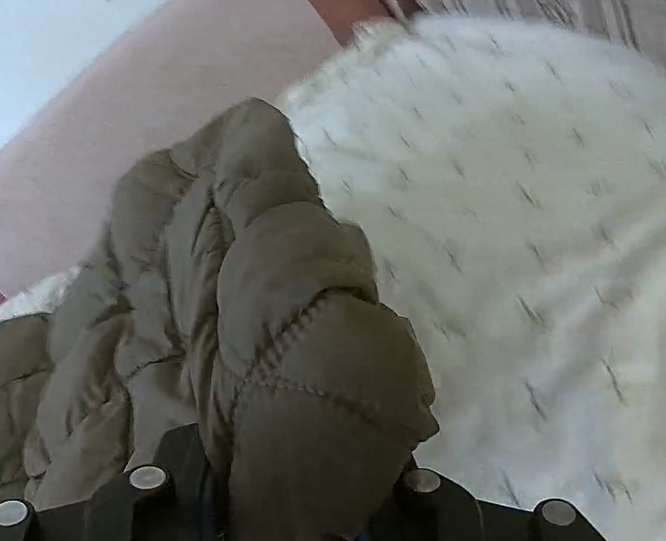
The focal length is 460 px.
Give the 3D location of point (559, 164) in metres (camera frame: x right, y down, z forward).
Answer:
(0.178, -0.081, 0.319)

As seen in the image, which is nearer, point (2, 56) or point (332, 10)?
point (332, 10)

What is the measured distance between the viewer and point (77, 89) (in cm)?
56.7

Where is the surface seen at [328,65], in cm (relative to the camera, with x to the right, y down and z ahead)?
(0.0, -27.1, 56.7)

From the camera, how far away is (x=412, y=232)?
34.2cm

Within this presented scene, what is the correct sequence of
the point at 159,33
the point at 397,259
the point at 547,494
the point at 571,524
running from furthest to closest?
the point at 159,33 > the point at 397,259 > the point at 547,494 > the point at 571,524

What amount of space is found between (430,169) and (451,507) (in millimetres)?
340

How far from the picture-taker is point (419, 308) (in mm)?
302

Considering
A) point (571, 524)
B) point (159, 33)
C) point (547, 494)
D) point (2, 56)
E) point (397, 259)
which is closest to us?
point (571, 524)

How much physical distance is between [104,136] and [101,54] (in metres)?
0.231

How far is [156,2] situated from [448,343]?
0.785 meters

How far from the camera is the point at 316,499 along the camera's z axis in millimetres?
75

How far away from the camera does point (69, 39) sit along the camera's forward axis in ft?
2.170

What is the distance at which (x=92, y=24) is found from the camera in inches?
26.21

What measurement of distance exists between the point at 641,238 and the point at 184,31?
58.4cm

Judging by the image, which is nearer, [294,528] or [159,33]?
[294,528]

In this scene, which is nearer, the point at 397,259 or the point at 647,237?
the point at 647,237

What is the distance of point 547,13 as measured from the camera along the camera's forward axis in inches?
15.35

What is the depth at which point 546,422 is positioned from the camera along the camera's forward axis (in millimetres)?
214

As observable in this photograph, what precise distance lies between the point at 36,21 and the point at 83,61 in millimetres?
128

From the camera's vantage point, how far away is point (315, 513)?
0.074m

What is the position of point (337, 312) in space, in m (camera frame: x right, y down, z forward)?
(0.001, 0.008, 0.085)

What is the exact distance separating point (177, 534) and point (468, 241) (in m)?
0.287
